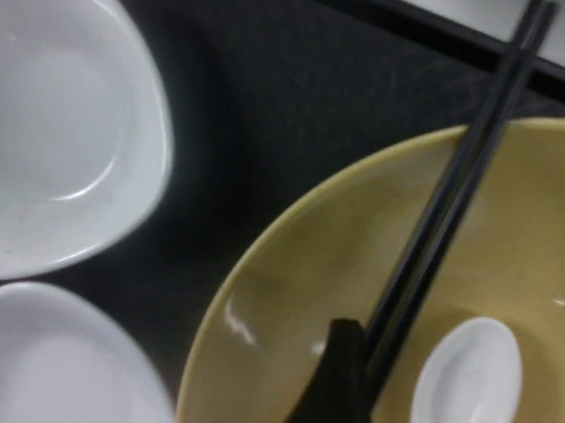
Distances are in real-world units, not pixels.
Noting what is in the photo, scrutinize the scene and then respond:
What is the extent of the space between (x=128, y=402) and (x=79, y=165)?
0.114 meters

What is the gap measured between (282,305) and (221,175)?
8.3 centimetres

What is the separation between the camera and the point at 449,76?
23.1 cm

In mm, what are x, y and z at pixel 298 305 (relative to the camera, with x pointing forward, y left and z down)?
(195, -6, 35)

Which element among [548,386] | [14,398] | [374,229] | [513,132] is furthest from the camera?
[14,398]

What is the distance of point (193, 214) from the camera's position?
254 millimetres

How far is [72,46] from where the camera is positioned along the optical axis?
0.246 metres

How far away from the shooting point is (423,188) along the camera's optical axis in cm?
17.0

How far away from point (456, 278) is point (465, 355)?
34 millimetres

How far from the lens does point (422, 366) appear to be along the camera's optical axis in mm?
227

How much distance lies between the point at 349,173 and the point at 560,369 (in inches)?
5.51

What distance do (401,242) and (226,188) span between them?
9.4cm

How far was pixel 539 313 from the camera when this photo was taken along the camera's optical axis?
8.47 inches

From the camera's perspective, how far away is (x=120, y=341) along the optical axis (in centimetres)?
23.7

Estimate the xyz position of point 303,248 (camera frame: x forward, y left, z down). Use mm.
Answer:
(177, -7, 12)

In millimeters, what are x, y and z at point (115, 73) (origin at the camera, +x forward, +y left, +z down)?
(240, 72, -60)

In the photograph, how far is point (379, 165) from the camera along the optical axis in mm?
156

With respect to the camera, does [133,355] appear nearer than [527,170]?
No

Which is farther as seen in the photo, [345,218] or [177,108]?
[177,108]

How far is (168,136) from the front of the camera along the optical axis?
8.64 inches

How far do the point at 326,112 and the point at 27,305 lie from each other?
0.159 meters

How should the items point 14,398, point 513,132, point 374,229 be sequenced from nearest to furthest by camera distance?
point 513,132 → point 374,229 → point 14,398

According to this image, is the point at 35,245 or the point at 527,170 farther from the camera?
the point at 35,245
